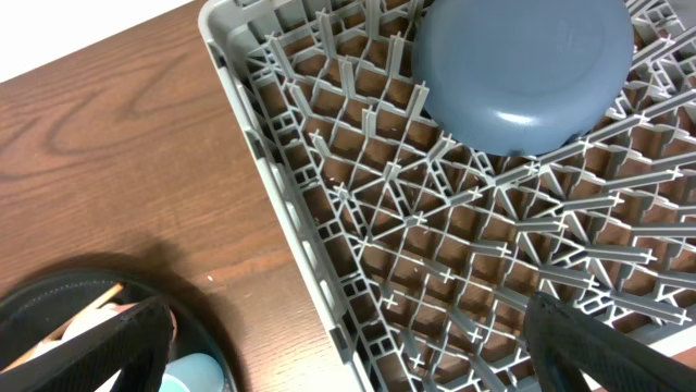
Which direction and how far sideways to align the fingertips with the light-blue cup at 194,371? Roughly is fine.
146 mm left, approximately.
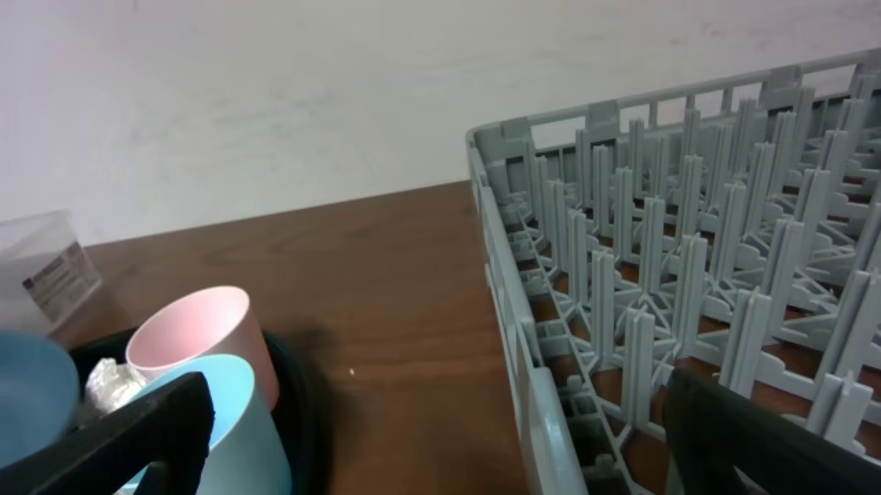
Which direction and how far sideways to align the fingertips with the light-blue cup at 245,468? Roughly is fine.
91 mm left, approximately.
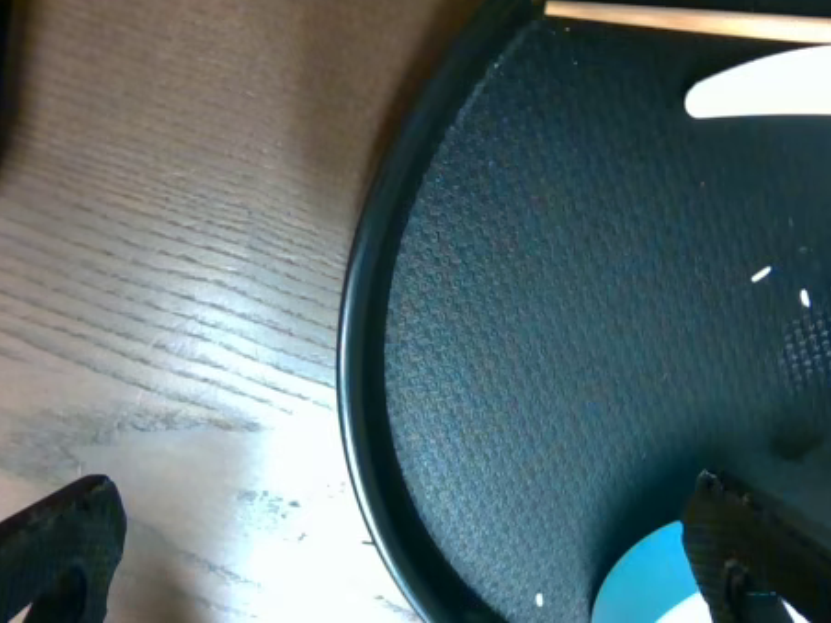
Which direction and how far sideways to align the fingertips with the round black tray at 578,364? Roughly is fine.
65 mm right, approximately.
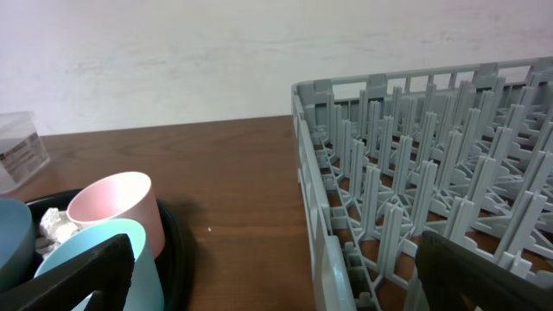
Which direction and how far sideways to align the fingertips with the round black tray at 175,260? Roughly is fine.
98 mm left, approximately.
